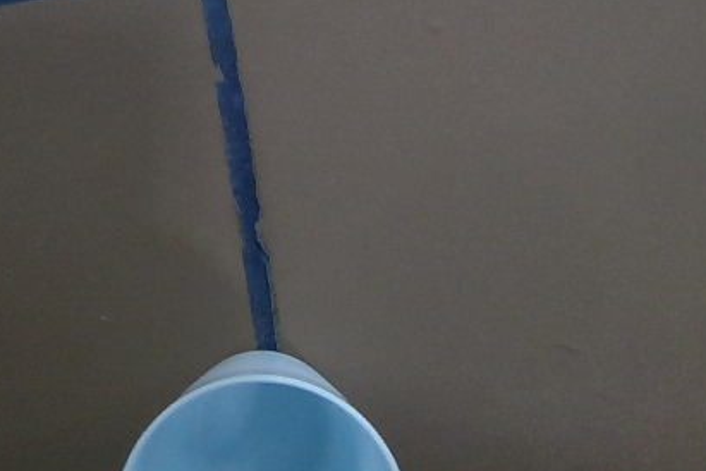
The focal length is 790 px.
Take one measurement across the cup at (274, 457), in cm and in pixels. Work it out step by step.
Actual size: about 7.2 cm
Edge pixels: (126, 465), (388, 451)
Apparent size = sqrt((388 - 126)^2 + (465 - 451)^2) = 262 px
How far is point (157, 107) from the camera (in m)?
0.295
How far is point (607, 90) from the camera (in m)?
0.290
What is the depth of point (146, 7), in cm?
29.7
